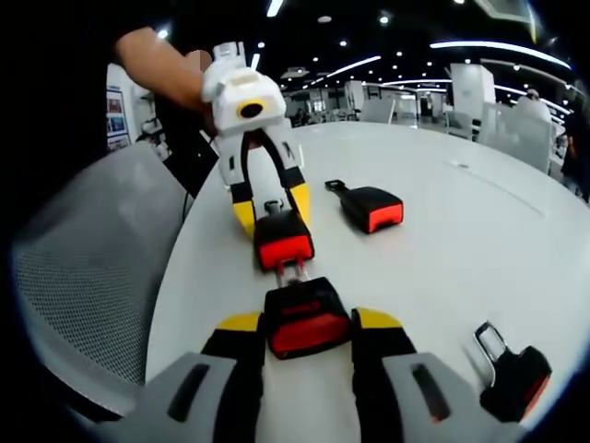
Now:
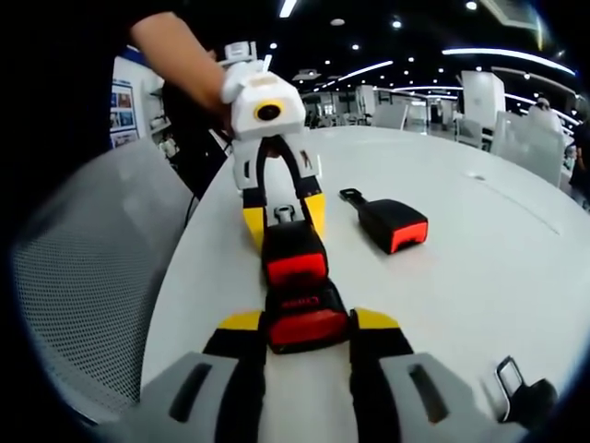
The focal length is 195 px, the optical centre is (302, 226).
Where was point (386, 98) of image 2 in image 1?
[375, 93]
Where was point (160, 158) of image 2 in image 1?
[156, 161]
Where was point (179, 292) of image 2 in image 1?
[178, 280]
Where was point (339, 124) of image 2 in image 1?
[329, 120]
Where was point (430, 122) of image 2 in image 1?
[420, 115]
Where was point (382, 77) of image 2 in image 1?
[370, 72]
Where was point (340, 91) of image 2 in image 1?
[329, 88]
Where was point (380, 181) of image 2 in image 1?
[364, 171]
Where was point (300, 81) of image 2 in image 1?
[289, 79]
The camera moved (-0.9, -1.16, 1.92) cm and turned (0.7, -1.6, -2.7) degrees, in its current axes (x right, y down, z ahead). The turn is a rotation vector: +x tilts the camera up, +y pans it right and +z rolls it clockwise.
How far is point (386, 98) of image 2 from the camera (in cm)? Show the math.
Same point in image 1: (375, 93)
Lens distortion: too large to triangulate
Estimated depth ≈ 472.8 cm
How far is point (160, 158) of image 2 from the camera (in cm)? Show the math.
Same point in image 1: (156, 161)
Lens distortion: too large to triangulate
Estimated depth ≈ 29.8 cm
